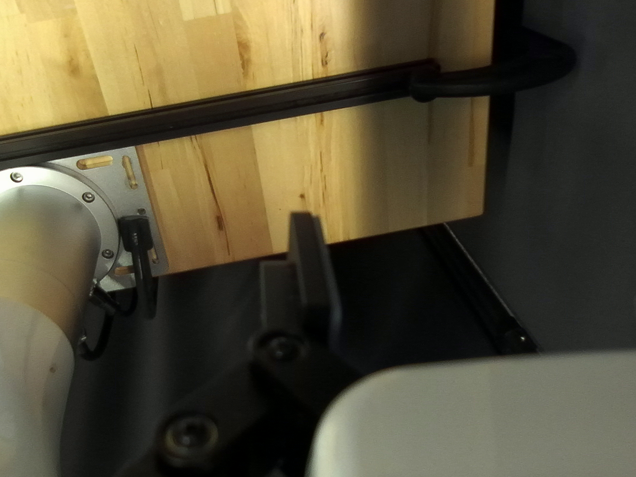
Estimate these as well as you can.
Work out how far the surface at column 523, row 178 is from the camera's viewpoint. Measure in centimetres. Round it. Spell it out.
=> Sixty-one centimetres
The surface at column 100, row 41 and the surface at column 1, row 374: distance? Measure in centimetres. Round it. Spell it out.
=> Twenty-four centimetres
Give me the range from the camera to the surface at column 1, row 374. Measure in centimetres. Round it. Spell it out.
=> Twenty-eight centimetres
